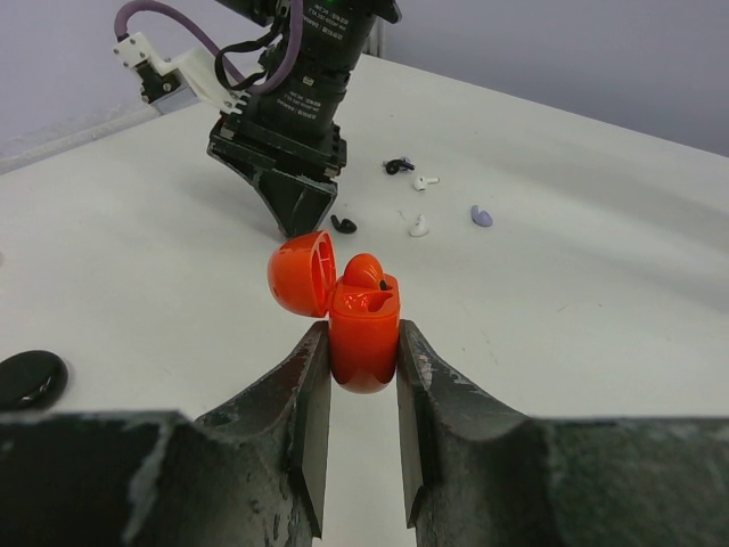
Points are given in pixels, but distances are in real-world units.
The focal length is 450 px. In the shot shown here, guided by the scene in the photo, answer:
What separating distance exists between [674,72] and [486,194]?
367 mm

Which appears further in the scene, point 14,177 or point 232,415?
point 14,177

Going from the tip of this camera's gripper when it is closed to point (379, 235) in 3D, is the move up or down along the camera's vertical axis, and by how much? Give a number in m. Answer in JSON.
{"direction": "up", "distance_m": 0.055}

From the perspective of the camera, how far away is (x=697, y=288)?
0.381 metres

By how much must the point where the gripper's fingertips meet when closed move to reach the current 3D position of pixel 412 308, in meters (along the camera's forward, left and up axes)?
(0.210, -0.036, -0.009)

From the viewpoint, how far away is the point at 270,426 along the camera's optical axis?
68 millimetres

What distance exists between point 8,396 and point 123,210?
0.735 feet

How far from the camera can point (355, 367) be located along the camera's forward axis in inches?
4.85

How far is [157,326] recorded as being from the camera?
0.340m

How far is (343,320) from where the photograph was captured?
120 mm

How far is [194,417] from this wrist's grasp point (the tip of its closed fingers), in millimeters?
192

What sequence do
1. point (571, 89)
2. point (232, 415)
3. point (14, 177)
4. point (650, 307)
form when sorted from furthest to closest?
1. point (571, 89)
2. point (14, 177)
3. point (650, 307)
4. point (232, 415)

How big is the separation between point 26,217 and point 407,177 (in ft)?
1.290

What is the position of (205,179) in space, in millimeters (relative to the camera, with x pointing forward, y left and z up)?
(493, 184, 104)

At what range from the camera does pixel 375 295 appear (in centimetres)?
12.8

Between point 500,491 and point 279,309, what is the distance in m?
0.321

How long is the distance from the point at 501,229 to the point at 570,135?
24.9 cm

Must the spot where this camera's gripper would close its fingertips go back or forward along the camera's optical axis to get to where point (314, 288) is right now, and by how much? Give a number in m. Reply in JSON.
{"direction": "back", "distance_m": 0.026}

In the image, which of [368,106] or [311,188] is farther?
[368,106]

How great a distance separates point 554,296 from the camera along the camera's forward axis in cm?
37.0

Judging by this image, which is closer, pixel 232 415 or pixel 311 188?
pixel 232 415

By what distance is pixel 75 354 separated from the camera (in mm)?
319

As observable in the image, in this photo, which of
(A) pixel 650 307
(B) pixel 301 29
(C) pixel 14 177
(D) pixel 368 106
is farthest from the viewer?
(D) pixel 368 106

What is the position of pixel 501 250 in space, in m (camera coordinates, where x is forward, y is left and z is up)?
(0.413, -0.121, 0.021)

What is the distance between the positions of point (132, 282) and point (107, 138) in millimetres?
291

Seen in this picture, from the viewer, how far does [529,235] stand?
43.0cm

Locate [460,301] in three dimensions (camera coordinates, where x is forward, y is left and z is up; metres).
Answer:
(0.365, -0.073, -0.024)
